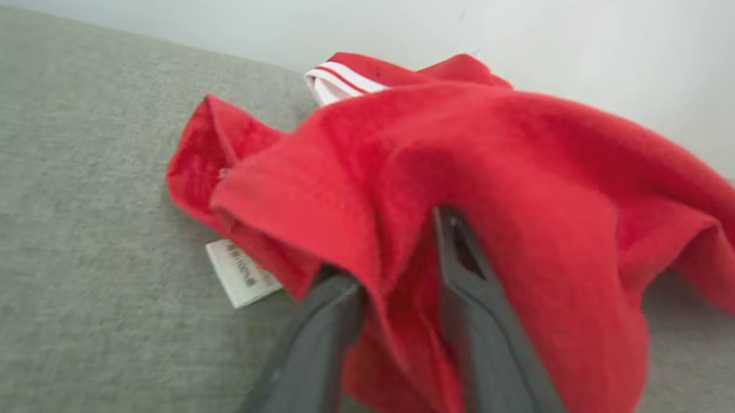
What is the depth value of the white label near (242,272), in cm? about 12.5 cm
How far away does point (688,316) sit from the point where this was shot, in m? about 0.188 m
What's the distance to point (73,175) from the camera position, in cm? about 13.0 cm
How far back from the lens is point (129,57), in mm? about 193 mm
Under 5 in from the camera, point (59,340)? yes
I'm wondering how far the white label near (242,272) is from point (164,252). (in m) about 0.022 m
